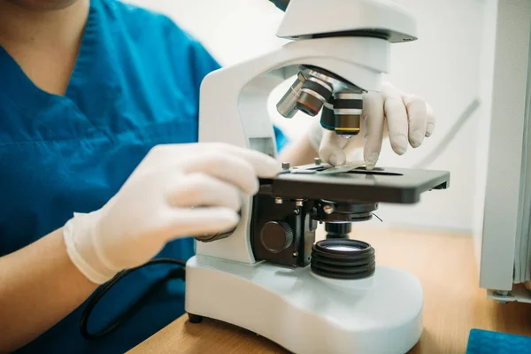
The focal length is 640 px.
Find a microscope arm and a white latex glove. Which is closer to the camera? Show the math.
Microscope arm: at (253, 111), depth ≈ 59.0 cm
White latex glove: at (166, 205), depth ≈ 43.2 cm
Comparison: 43.2 < 59.0
Answer: white latex glove
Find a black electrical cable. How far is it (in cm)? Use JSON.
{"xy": [136, 304], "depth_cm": 62.1}
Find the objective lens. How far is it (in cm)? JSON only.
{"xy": [348, 112], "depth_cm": 51.4}
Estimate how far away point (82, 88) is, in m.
0.60
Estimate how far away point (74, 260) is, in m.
0.47
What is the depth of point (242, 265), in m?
0.56
